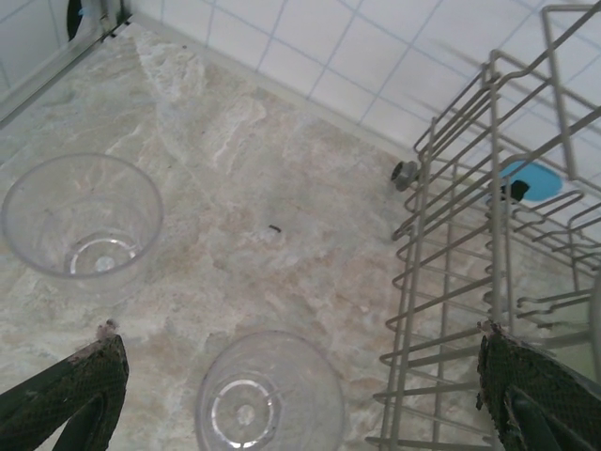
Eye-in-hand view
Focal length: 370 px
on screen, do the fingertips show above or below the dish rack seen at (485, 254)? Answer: Below.
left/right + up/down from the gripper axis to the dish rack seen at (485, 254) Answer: 21.6 centimetres right / 15.3 centimetres down.
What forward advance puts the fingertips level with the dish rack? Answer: 29.9 centimetres.
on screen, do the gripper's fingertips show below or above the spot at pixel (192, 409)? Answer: Above.
